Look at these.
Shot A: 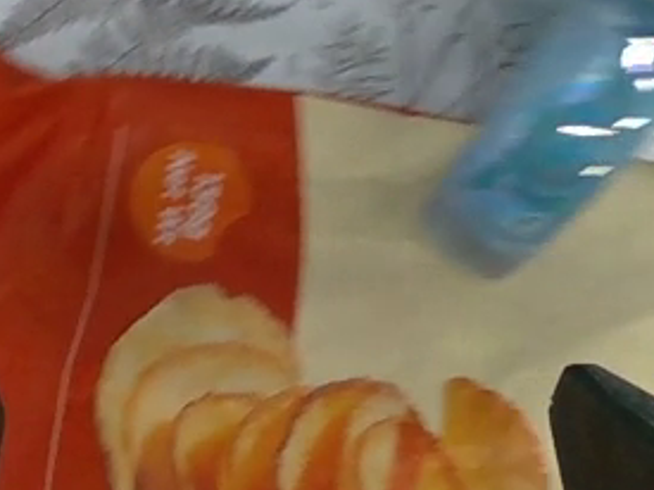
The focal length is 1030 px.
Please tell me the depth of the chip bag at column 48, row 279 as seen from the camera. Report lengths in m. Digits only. 0.227
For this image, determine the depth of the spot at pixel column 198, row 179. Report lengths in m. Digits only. 0.224
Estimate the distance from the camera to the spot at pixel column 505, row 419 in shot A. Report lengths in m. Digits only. 0.207
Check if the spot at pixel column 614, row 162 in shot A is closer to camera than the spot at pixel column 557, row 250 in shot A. Yes.
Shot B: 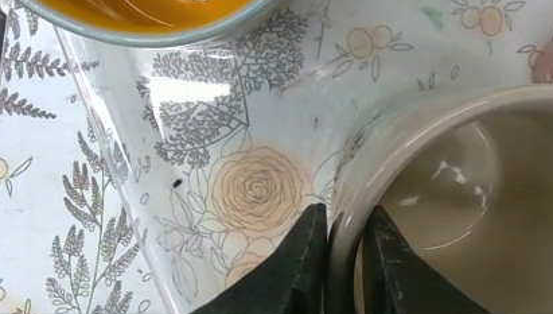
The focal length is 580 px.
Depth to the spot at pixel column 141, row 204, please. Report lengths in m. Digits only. 0.253
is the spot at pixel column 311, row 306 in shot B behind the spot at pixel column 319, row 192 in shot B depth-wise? No.
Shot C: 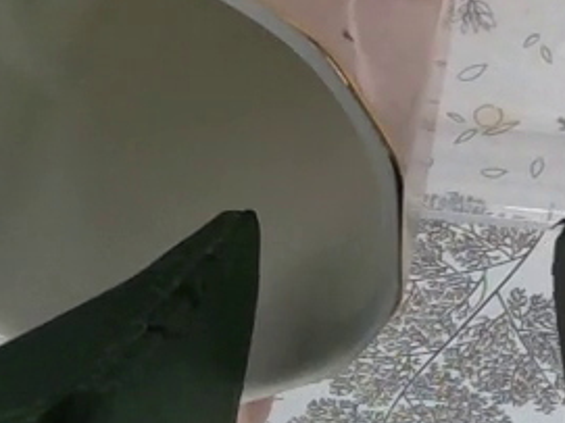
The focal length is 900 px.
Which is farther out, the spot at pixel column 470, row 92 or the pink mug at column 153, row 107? spot at pixel column 470, row 92
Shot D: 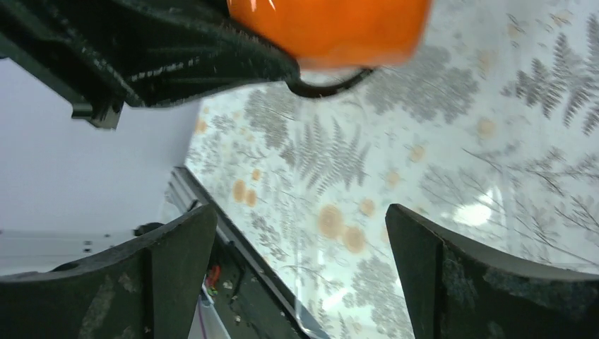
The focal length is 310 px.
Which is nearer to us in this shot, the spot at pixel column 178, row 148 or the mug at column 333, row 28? mug at column 333, row 28
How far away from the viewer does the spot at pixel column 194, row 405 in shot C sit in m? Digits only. 0.113
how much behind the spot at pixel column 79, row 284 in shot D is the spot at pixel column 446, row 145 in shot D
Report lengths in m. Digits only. 0.214
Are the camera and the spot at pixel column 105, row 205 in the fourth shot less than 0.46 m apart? No.
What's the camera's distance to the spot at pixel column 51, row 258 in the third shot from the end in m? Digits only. 0.254
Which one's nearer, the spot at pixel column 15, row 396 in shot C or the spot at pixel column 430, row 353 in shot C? spot at pixel column 15, row 396 in shot C
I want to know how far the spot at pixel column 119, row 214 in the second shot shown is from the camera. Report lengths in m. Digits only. 0.253
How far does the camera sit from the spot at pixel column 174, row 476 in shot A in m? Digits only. 0.219
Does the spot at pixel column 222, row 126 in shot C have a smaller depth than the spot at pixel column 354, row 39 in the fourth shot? No.
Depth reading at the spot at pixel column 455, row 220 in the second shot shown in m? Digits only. 0.207
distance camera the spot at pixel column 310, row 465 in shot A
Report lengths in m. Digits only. 0.212
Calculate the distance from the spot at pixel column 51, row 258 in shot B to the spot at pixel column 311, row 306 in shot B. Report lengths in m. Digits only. 0.184
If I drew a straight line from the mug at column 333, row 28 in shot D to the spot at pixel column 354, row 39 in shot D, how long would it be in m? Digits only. 0.010
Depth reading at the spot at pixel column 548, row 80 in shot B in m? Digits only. 0.247
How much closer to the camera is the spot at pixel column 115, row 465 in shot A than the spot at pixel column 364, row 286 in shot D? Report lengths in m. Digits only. 0.099
